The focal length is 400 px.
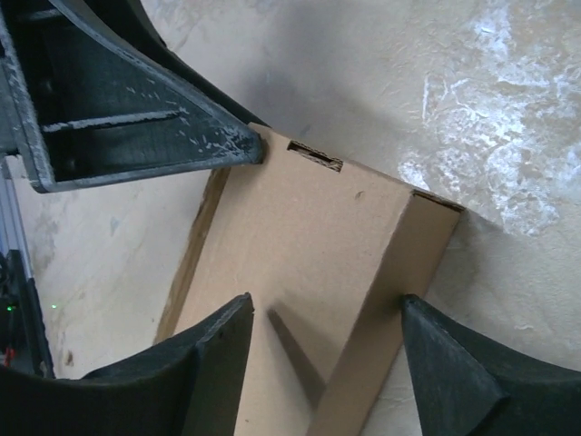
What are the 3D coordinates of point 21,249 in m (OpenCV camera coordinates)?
(-0.351, 0.041, 0.552)

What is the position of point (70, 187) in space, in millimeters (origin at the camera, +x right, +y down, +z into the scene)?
(-86, -12, 165)

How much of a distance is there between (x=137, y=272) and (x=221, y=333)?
0.842 ft

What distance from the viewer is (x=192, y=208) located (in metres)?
0.295

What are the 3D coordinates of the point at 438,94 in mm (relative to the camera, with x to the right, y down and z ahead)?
(67, -56, 173)

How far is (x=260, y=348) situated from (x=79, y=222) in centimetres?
35.2

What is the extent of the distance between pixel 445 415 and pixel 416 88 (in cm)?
14.4

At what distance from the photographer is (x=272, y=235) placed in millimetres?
158

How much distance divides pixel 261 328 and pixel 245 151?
0.071m

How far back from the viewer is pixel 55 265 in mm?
466

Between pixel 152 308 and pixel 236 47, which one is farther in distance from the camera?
pixel 152 308

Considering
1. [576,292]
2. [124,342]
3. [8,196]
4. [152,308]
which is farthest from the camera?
[8,196]

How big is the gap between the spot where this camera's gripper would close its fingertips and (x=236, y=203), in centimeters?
5.9

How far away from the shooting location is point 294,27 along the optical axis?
0.245m

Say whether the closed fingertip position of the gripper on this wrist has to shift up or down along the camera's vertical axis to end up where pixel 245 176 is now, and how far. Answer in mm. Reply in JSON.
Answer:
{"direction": "up", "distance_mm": 46}

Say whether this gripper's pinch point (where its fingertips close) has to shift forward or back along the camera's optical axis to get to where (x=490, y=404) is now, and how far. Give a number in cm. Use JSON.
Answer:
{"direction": "back", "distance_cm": 8.5}

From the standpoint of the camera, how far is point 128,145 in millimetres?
166

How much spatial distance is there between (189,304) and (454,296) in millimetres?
121

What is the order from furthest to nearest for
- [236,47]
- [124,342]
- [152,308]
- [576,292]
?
1. [124,342]
2. [152,308]
3. [236,47]
4. [576,292]

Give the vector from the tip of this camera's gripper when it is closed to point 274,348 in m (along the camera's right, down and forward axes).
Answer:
(-0.020, 0.021, 0.003)

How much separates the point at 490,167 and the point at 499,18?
6.4 cm

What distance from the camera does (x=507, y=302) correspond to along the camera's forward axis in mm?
142

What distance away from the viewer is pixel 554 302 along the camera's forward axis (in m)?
0.131

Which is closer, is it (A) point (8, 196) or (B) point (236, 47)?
(B) point (236, 47)

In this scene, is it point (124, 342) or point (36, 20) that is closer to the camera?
point (36, 20)

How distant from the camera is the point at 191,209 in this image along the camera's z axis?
0.970ft

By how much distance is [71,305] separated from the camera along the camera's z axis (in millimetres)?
423
